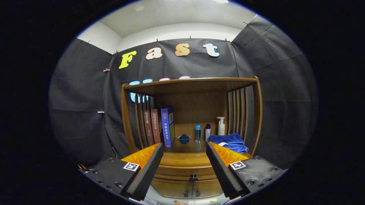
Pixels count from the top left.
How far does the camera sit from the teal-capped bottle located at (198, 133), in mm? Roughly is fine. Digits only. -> 566
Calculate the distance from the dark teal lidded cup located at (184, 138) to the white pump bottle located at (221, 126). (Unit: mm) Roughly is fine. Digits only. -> 256
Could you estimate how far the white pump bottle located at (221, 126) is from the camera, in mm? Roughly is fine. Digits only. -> 563
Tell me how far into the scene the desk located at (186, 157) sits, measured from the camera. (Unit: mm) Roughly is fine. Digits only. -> 379
